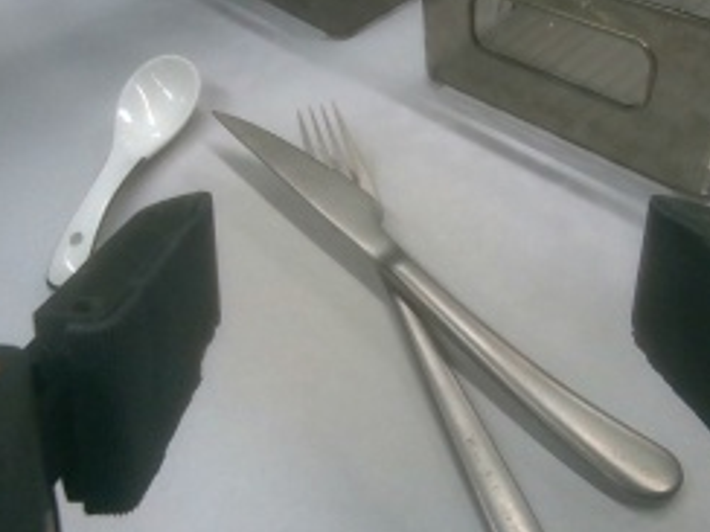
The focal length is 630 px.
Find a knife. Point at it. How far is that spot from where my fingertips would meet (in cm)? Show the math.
Where the fingertips would meet: at (418, 237), depth: about 11.2 cm
Knife: at (638, 469), depth: about 17.7 cm
Forward = object depth - fingertip depth = 17.7 - 11.2 = 6.5 cm
Right of the fingertips: about 6.7 cm
Down from the fingertips: about 7.0 cm
Distance = sqrt(forward^2 + right^2 + down^2) = sqrt(6.5^2 + 6.7^2 + 7.0^2) = 11.7 cm
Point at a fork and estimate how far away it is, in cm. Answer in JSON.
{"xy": [330, 143], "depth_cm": 30.0}
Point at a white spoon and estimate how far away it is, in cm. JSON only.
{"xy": [158, 100], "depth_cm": 32.9}
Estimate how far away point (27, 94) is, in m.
0.35
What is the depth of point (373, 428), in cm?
19.9
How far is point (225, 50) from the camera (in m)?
0.37
